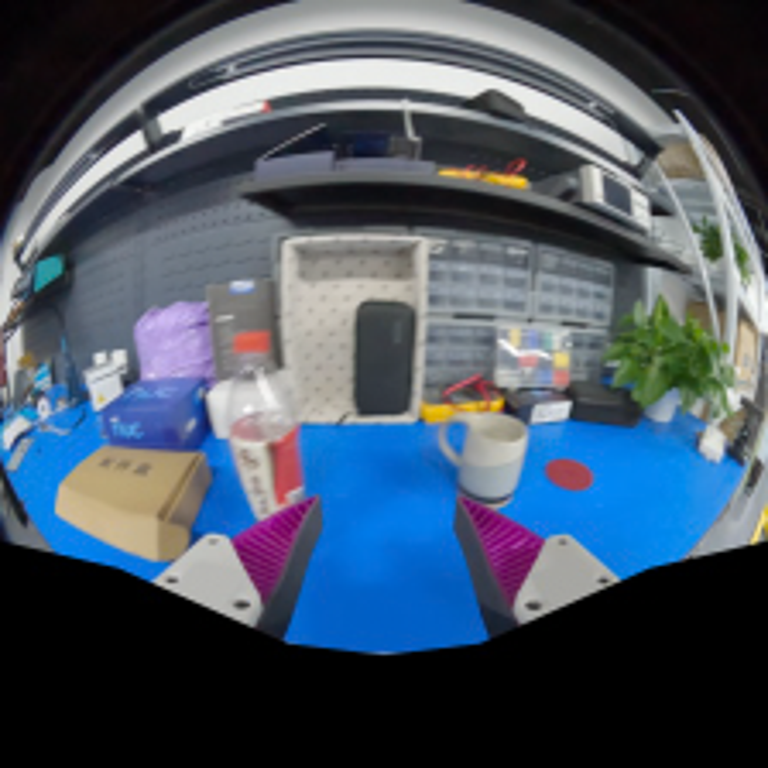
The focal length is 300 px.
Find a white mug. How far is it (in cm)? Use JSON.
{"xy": [488, 457], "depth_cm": 32.5}
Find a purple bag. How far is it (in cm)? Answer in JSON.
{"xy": [173, 341], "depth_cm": 50.8}
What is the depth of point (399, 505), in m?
0.360
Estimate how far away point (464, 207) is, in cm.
57.5
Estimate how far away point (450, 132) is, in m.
0.486
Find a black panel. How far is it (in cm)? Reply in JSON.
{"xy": [385, 358], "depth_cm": 53.6}
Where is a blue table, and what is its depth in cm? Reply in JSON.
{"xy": [385, 533], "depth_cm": 31.4}
